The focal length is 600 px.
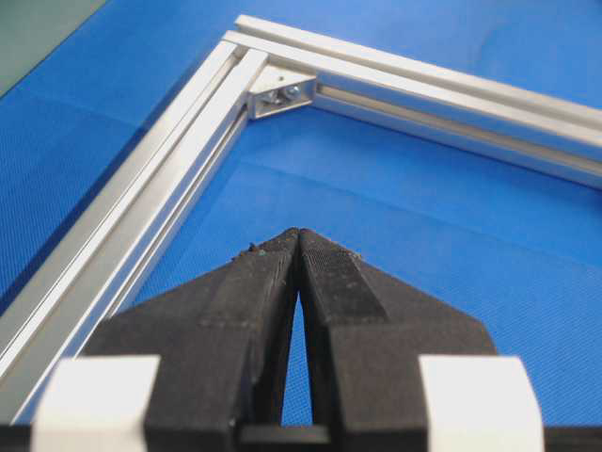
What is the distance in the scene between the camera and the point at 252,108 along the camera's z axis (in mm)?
340

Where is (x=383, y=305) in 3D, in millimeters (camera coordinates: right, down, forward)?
(13, 11, 82)

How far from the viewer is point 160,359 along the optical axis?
0.067 metres

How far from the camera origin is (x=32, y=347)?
0.759 ft

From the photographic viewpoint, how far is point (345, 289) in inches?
3.56

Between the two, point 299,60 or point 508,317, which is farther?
point 299,60

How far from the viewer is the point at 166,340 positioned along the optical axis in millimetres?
70

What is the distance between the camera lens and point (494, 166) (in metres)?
0.332

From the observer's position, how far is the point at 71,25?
40.5cm

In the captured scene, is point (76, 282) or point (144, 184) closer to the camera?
point (76, 282)

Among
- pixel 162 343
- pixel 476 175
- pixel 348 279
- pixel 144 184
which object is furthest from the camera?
pixel 476 175

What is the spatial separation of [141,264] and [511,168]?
20.5 cm

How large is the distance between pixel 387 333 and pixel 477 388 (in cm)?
1.3

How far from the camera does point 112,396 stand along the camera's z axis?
2.45 inches

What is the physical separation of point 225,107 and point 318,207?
74 mm

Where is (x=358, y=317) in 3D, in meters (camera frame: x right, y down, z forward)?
(0.009, 0.012, 0.077)

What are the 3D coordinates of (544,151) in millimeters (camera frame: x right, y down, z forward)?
(137, -38, 322)

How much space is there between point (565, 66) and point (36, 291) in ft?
1.159

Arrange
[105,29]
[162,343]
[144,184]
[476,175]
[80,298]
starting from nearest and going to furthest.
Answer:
[162,343], [80,298], [144,184], [476,175], [105,29]

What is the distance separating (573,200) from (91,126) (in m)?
0.268

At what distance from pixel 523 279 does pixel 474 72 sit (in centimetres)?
16.2

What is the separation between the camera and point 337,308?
0.081 metres

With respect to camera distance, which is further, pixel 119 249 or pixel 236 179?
pixel 236 179
